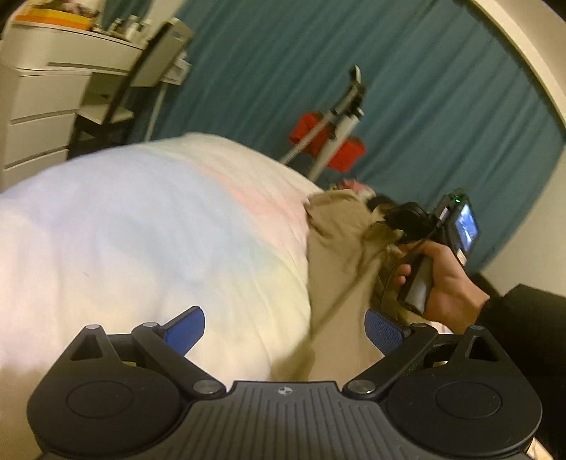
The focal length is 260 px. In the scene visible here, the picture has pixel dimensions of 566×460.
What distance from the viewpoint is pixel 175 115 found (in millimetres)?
1655

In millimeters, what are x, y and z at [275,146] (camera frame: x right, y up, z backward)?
(-64, 654, -1696)

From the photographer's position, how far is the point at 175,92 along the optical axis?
1.578m

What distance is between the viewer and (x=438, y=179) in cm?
162.0

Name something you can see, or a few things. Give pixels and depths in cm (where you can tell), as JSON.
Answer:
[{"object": "teal curtain", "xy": [389, 59], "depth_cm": 132.4}, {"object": "vacuum", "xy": [339, 116], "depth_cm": 119.6}, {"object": "pale bedcover", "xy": [148, 226]}, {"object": "tan garment", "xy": [339, 262]}, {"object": "dark chair", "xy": [141, 70]}]

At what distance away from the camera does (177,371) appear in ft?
0.214

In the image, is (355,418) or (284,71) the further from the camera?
(284,71)

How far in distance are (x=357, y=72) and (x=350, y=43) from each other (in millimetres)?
448

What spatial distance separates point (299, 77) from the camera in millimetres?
1460

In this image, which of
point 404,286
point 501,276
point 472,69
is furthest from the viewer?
point 501,276

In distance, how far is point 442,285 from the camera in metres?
0.290

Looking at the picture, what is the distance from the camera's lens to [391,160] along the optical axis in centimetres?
162.6

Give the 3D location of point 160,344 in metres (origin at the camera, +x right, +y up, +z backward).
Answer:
(-0.042, -0.034, -0.076)

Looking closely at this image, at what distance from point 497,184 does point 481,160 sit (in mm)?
257

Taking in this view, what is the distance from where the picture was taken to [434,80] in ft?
4.355

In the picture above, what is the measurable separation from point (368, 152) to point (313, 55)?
74.9 cm

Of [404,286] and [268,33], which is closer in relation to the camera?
[404,286]

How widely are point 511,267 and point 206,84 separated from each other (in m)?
2.743
